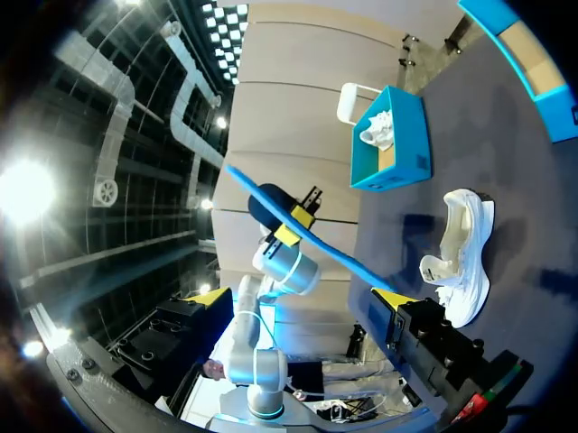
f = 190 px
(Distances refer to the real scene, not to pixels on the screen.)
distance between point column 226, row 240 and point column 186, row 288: 4.92 meters
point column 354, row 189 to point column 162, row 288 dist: 5.38 meters
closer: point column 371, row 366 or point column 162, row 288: point column 371, row 366
